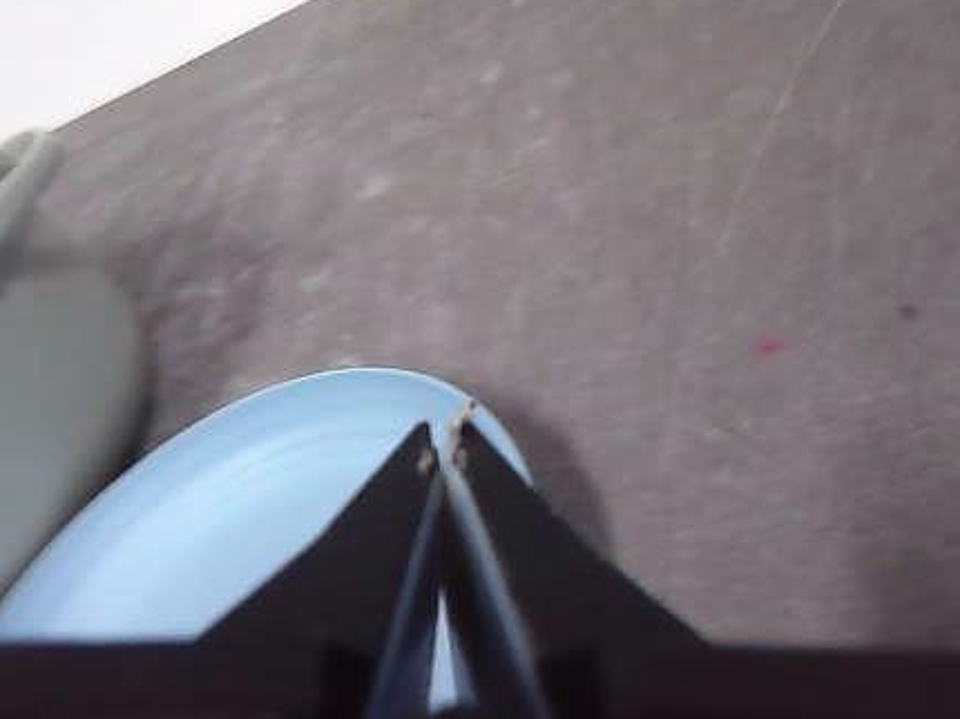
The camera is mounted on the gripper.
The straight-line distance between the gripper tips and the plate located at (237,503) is 231 mm.
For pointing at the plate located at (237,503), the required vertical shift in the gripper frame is down.
